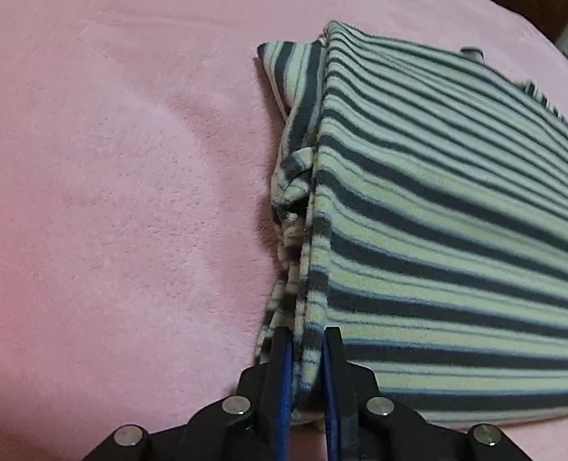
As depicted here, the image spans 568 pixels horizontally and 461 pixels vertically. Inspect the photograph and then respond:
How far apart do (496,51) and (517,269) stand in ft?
1.214

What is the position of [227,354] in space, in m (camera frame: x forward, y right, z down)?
(0.120, -0.021, 0.045)

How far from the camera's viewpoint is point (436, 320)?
128mm

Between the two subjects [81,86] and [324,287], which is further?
[81,86]

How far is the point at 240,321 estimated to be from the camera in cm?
12.7

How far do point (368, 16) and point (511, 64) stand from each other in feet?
0.703

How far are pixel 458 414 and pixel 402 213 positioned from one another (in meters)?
0.090

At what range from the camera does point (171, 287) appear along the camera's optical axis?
0.421 feet

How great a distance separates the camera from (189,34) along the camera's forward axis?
0.220m

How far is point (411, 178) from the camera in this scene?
6.30 inches

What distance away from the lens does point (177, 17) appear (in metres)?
0.229

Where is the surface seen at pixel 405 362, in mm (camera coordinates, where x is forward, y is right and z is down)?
(117, 45, 49)

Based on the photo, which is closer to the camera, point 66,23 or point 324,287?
point 324,287

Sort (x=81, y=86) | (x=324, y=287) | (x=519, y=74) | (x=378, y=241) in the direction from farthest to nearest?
1. (x=519, y=74)
2. (x=81, y=86)
3. (x=378, y=241)
4. (x=324, y=287)

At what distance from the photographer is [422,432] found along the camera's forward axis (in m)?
0.063

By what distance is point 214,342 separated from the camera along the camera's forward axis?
0.397ft

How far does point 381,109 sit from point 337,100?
36mm

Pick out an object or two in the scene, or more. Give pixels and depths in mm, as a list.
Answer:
- pink bed (64, 184): 141 mm
- striped garment (471, 230): 154 mm
